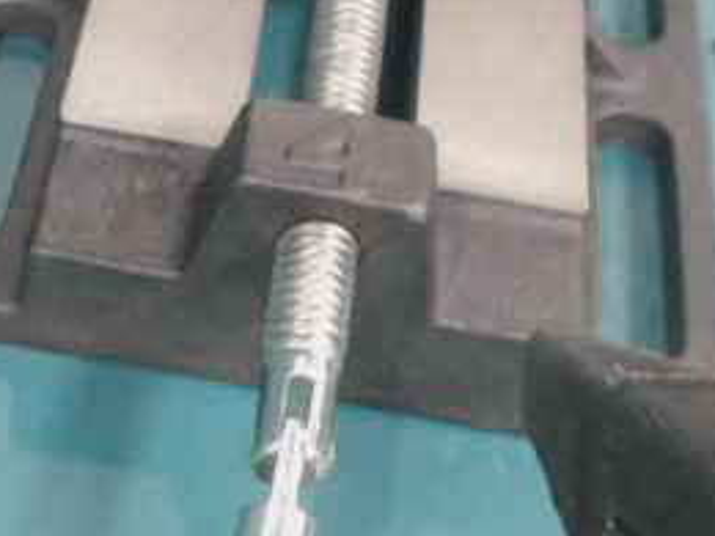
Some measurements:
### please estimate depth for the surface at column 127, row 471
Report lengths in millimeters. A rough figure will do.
307 mm

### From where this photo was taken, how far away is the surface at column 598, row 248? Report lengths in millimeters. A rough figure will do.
354 mm

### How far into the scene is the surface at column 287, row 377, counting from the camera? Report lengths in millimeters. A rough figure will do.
272 mm

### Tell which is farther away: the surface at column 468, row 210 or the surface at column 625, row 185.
The surface at column 625, row 185

